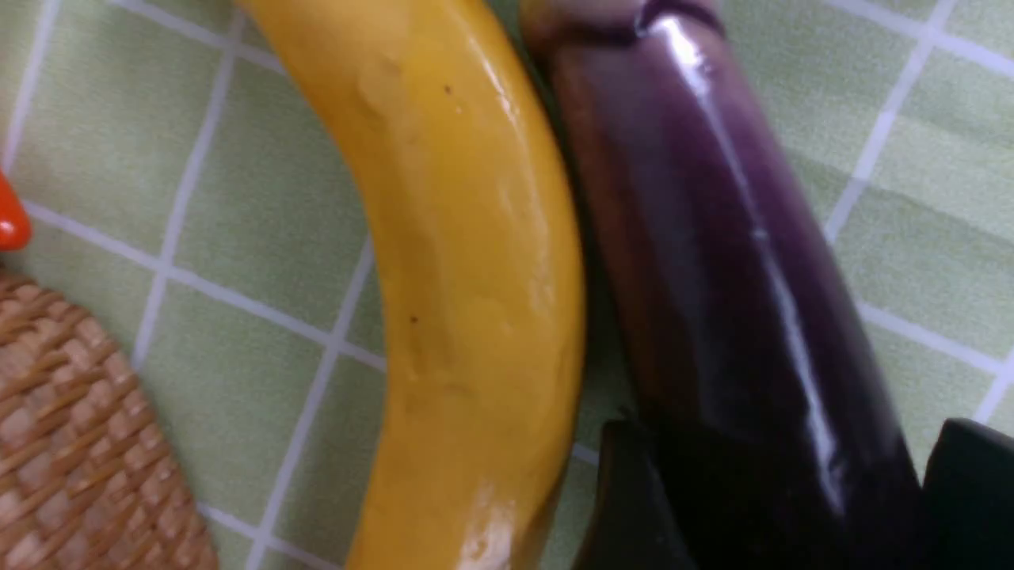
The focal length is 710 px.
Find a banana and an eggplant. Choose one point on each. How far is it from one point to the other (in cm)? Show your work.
Banana: at (467, 261), depth ≈ 10.0 cm
Eggplant: at (713, 238), depth ≈ 9.6 cm
Offset in the image plane ≈ 3.3 cm
Depth offset = 10.0 - 9.6 = 0.4 cm
Straight-line distance = sqrt(offset in the image plane^2 + depth offset^2) = sqrt(3.3^2 + 0.4^2) = 3.3 cm
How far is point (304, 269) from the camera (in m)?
0.146
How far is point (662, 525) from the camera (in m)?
0.086
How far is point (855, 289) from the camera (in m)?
0.129
